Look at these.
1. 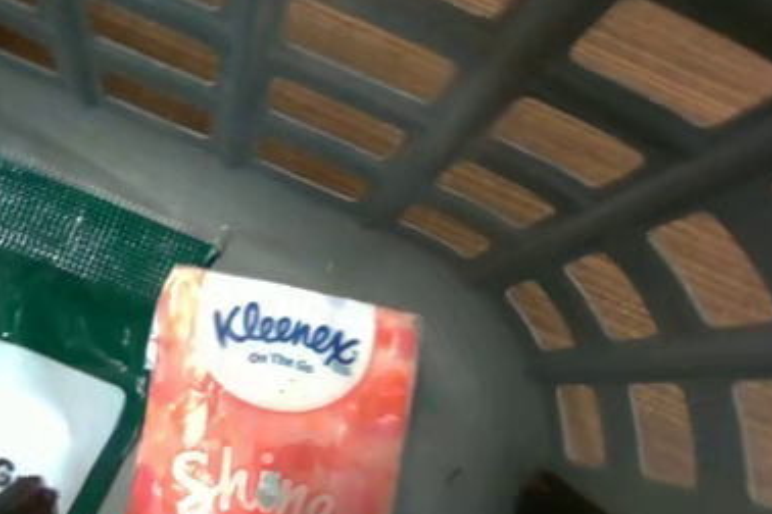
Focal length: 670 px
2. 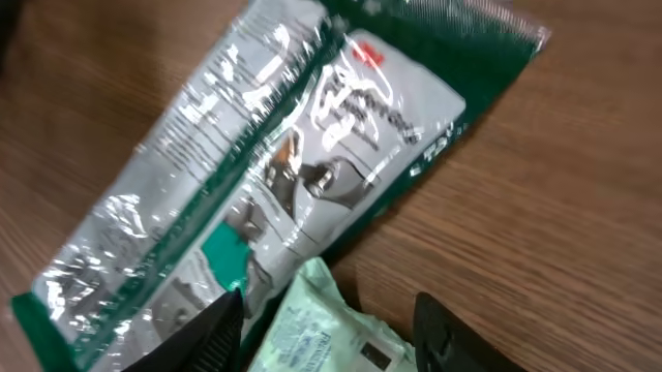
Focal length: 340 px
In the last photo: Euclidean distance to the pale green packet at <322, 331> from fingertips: 2 inches
